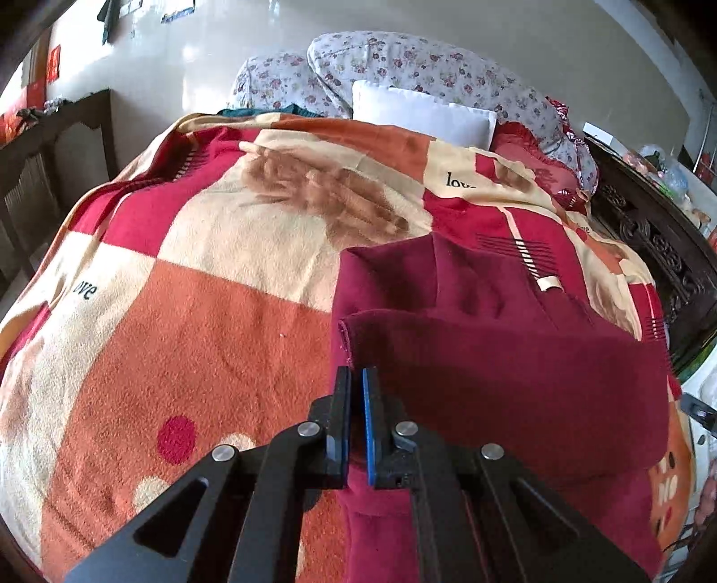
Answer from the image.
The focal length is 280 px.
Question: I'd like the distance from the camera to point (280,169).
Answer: Along the camera's viewing axis, point (280,169) is 27.2cm out.

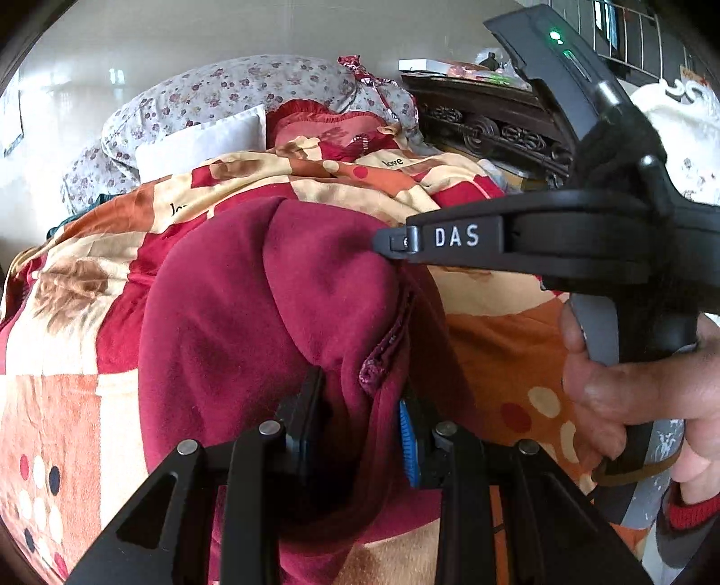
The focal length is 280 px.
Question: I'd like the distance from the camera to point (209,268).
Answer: Along the camera's viewing axis, point (209,268) is 13.5cm out.

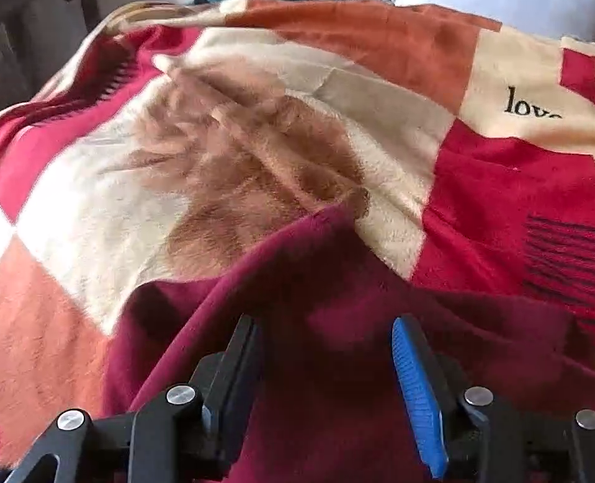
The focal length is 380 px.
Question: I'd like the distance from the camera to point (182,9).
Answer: Along the camera's viewing axis, point (182,9) is 39.1cm out.

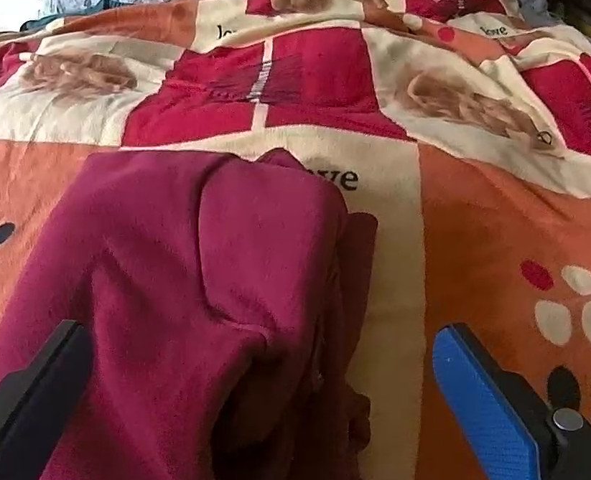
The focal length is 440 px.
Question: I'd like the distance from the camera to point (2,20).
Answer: Along the camera's viewing axis, point (2,20) is 121.6cm out.

